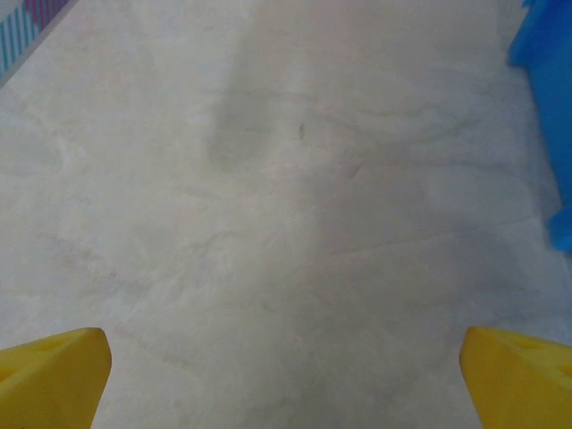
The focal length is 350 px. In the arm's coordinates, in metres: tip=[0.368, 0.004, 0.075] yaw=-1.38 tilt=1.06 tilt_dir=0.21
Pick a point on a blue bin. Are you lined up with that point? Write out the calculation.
Blue bin: at (541, 48)
Where the gripper would land if lowered vertically: (288, 384)
Error right in the image ≈ 0.157 m
Error up in the image ≈ 0.175 m
Image right, in the arm's axes = (cos(yaw), sin(yaw)) = (cos(-1.38), sin(-1.38)) = (0.190, -0.982)
Image up, in the arm's axes = (-sin(yaw), cos(yaw)) = (0.982, 0.190)
Move = error right × image right + error up × image up = 0.157 × (0.190, -0.982) + 0.175 × (0.982, 0.190) = (0.202, -0.121) m
Goal = tip + move = (0.368, 0.004) + (0.202, -0.121) = (0.570, -0.117) m
Length of the move = √(0.202² + (-0.121)²) = 0.235 m
Lined up (within 0.02 m)? 0.235 ≥ 0.02, so no
